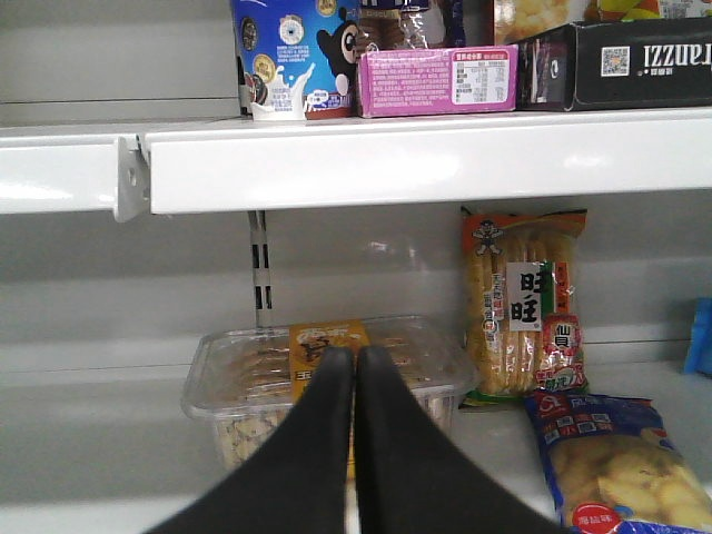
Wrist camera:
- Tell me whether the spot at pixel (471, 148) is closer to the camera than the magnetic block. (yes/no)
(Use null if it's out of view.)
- null
- Where in the image do you see a pink box, and how far from the camera (in centimeters)? (Use null if it's out of view.)
- (437, 80), 31 centimetres
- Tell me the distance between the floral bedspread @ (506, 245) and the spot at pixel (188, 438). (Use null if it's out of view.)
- null
- Can you see a blue snack bag? (yes/no)
- yes
- What is the direct line distance between the spot at pixel (203, 199) and the spot at pixel (223, 404)?
- about 26 centimetres
